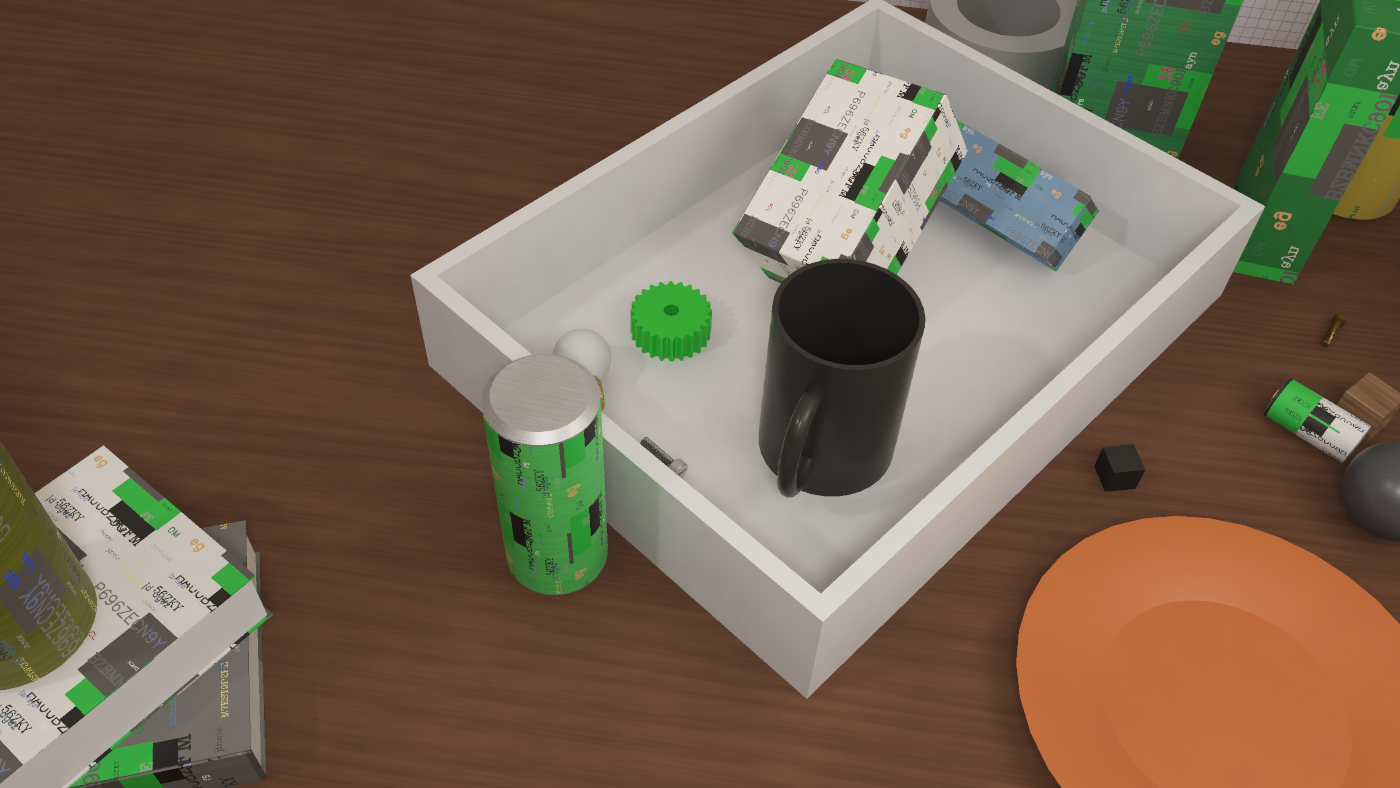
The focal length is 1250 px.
the can at (548, 471) z-depth:
558 mm.
depth of the gear at (671, 321):
741 mm.
the spot at (305, 548) distance from lens:
658 mm.
viewer distance to the box at (854, 175):
716 mm.
depth at the block at (1119, 467):
686 mm.
the spot at (1138, 98) depth estimate:
839 mm.
